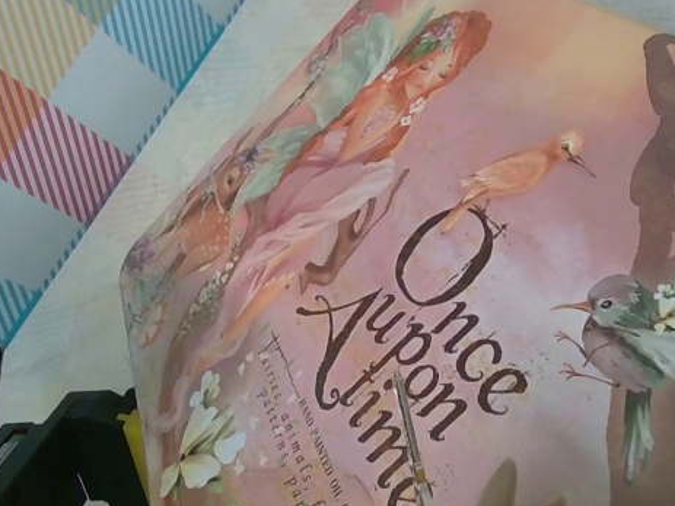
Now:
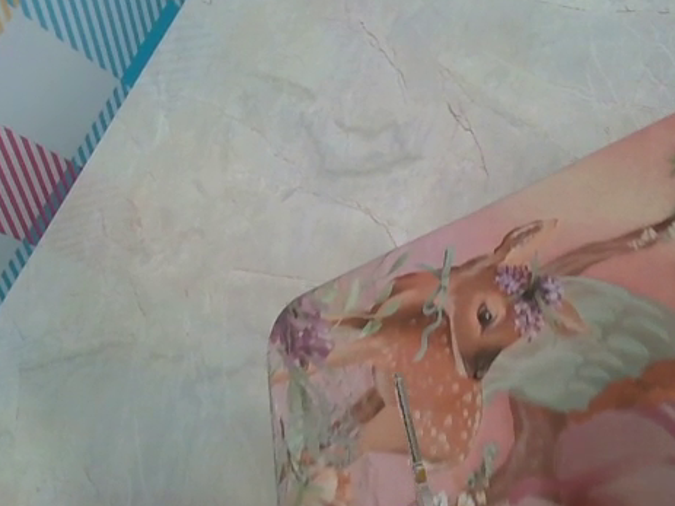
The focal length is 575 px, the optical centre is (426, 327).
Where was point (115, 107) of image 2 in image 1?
[167, 115]
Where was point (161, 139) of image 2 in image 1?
[204, 115]
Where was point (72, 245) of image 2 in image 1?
[125, 209]
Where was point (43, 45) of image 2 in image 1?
[113, 61]
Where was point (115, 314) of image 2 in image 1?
hidden
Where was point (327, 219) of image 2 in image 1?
hidden
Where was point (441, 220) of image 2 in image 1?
hidden
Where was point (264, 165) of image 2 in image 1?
hidden
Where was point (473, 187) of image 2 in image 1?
hidden
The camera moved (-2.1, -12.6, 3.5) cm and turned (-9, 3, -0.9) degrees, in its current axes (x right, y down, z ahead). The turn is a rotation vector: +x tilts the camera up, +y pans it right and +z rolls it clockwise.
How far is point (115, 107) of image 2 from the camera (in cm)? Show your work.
Match in image 1: (167, 115)
Lens distortion: small
Corrected for the turn = (167, 115) rotated by (9, -3, 0.9) degrees = (112, -7)
Disparity in y = -7 - 107 = -114 px
Pixels from centre = -7 - 327 = -334 px
Depth = (focal length * move down - pixels from centre * move ahead) / disparity = (575 * (-12.6) - (-334) * 3.5) / (-114) = (-7245 - (-1169)) / (-114) = -6076 / (-114) = 53.3 cm
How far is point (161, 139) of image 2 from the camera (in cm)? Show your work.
Match in image 1: (204, 115)
Lens distortion: small
Corrected for the turn = (204, 115) rotated by (9, -3, 0.9) degrees = (154, -6)
Disparity in y = -6 - 139 = -145 px
Pixels from centre = -6 - 327 = -333 px
Depth = (focal length * move down - pixels from centre * move ahead) / disparity = (575 * (-12.6) - (-333) * 3.5) / (-145) = (-7245 - (-1165.5)) / (-145) = -6079.5 / (-145) = 41.9 cm
